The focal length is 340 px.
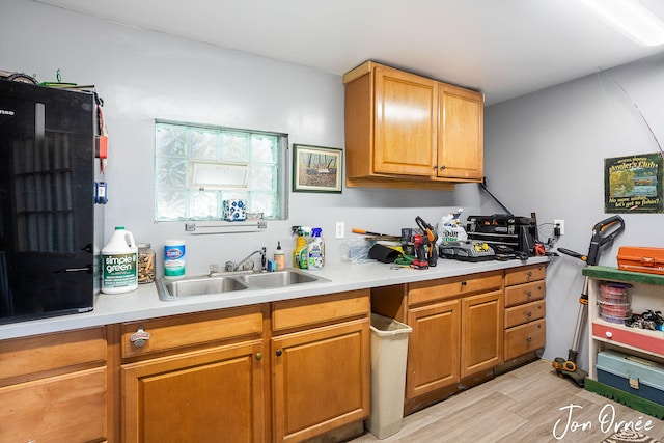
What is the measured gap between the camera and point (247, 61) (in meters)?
2.17

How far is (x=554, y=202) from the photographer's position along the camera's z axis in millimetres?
2844

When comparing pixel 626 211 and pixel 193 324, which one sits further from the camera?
pixel 626 211

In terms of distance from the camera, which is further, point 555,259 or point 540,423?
point 555,259

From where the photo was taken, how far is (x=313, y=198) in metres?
2.43

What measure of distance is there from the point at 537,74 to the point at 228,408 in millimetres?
3008

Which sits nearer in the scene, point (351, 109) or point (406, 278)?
point (406, 278)

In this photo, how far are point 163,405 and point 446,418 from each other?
5.36ft

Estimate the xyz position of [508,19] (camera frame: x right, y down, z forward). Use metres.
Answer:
(0.95, -1.09, 1.82)

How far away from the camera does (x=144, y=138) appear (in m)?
1.87

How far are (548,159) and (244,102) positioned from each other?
2522mm

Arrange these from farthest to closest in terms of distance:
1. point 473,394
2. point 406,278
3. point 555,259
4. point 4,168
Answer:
point 555,259 > point 473,394 > point 406,278 > point 4,168

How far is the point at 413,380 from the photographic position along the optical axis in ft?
6.78

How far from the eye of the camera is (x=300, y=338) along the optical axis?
168cm

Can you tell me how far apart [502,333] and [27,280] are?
2791mm

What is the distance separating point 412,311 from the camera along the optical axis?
206 centimetres

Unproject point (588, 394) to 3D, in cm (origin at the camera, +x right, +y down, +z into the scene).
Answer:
(178, 120, 234)

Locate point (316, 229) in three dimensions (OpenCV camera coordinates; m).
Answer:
(-0.10, 0.06, 2.31)

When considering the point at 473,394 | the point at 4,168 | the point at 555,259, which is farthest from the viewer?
the point at 555,259

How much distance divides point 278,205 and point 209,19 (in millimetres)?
1167

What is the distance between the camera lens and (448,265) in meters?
2.40

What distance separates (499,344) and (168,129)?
2721 millimetres

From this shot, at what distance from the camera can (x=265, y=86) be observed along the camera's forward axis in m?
2.23
